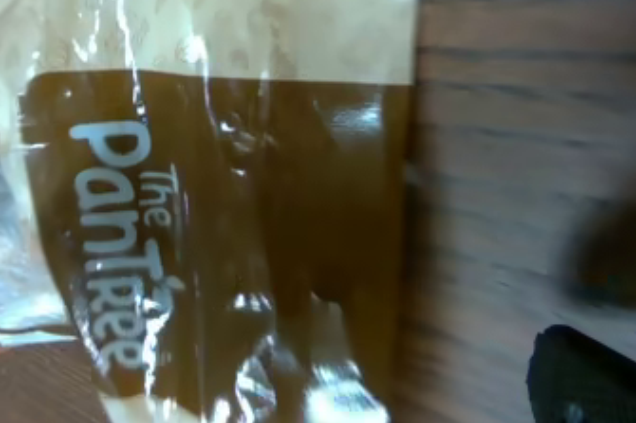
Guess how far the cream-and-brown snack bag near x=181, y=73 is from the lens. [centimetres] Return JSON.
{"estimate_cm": 11.2}

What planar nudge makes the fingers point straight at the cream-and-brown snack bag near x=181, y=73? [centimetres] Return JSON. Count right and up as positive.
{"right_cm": -1.0, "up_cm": 3.4}

